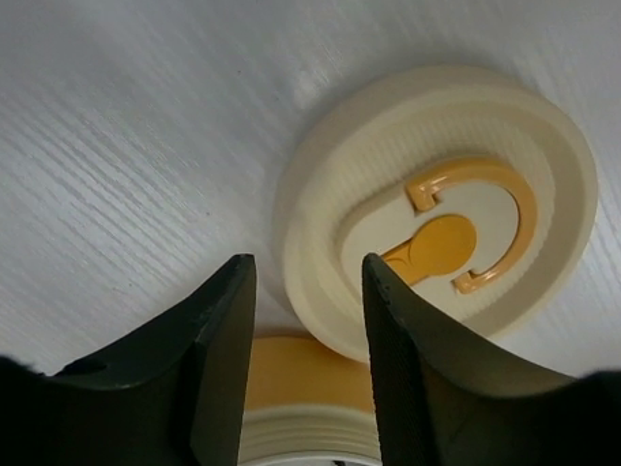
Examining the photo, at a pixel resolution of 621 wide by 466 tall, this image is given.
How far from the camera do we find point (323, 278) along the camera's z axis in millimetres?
184

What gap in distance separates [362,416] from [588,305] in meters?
0.126

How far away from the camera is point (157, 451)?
62 millimetres

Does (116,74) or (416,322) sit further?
(116,74)

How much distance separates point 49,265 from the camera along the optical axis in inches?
6.98

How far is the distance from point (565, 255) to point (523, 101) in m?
0.069

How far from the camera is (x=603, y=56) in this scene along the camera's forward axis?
178 mm

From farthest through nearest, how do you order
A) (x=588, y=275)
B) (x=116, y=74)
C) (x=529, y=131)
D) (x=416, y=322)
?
1. (x=588, y=275)
2. (x=529, y=131)
3. (x=116, y=74)
4. (x=416, y=322)

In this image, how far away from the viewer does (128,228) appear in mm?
176

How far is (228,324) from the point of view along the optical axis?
104mm

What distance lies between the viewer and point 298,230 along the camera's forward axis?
0.171m

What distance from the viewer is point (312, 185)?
16.3 cm

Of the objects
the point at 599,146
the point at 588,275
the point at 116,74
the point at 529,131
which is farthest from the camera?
the point at 588,275

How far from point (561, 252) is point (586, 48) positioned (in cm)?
7.3

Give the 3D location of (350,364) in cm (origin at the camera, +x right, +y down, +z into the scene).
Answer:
(1.5, 5.1, 21.0)

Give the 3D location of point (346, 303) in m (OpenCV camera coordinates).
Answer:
(0.013, 0.025, 0.192)

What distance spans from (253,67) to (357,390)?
0.119m

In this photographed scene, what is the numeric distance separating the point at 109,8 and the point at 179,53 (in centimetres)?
2.2

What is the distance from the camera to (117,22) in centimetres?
14.1

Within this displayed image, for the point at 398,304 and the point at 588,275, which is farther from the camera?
the point at 588,275

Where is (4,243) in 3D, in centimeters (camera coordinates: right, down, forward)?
(-9.9, 0.3, 17.0)
